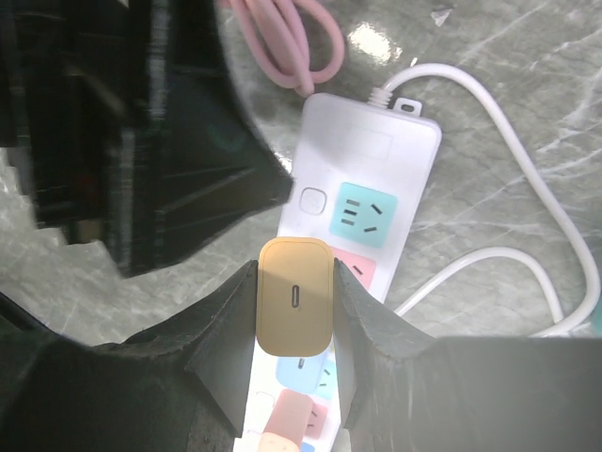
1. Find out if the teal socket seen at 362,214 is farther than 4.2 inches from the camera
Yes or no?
Yes
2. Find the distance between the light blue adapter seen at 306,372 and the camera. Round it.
8 inches or so.
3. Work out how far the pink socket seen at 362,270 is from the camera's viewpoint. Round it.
That's 9 inches.
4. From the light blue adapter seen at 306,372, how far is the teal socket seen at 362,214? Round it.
About 4 inches apart.
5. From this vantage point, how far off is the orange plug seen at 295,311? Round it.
The depth is 5 inches.
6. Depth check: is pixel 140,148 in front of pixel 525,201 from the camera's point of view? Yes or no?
Yes
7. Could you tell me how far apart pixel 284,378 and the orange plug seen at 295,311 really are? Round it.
Around 4 inches.
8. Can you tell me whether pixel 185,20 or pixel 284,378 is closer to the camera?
Going with pixel 185,20.
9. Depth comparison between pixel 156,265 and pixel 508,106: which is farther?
Looks like pixel 508,106.
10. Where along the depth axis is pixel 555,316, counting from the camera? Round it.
I'd estimate 9 inches.
